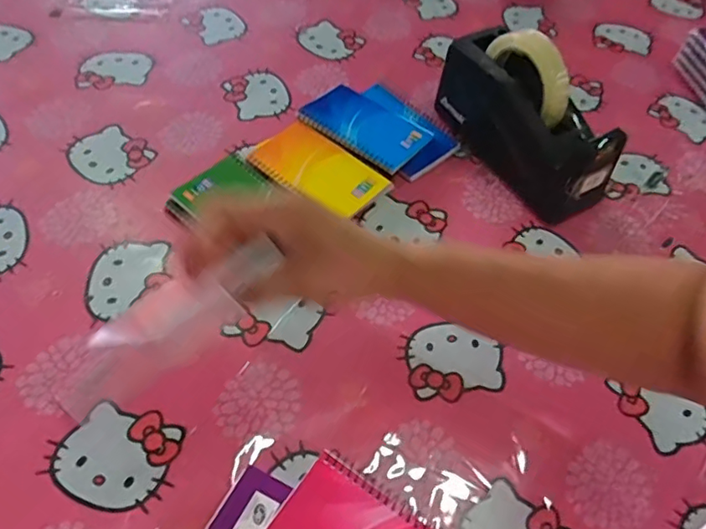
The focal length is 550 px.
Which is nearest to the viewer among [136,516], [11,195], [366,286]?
[366,286]

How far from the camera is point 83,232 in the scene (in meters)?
0.513

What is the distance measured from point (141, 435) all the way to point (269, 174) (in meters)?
0.271

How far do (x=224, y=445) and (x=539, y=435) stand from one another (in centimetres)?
24.4

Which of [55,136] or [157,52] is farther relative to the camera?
[157,52]

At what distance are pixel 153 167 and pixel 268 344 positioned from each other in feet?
0.773

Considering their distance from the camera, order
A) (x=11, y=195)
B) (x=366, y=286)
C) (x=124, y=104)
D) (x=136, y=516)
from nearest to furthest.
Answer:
(x=366, y=286), (x=136, y=516), (x=11, y=195), (x=124, y=104)

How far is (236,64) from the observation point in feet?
2.212

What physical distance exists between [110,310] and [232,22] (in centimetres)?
44.1

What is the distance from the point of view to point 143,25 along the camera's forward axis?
2.327ft

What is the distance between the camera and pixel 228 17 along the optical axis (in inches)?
28.66

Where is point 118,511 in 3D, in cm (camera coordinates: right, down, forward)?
(-16.2, 17.1, 38.2)

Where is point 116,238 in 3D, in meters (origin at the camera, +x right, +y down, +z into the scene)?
(-0.218, -0.024, 0.511)

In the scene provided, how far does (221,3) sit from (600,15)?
21.15 inches

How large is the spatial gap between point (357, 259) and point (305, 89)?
15.98 inches

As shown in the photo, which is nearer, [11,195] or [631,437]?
[631,437]

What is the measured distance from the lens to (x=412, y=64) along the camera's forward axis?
700 millimetres

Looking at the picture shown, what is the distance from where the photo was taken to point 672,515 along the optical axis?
0.410 m

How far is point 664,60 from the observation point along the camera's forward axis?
2.382 ft

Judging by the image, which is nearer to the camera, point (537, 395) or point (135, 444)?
point (135, 444)

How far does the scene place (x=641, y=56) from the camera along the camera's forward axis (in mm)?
734

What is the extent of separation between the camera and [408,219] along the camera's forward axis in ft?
1.808

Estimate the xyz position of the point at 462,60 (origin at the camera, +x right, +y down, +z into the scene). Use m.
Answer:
(0.113, -0.210, 0.569)
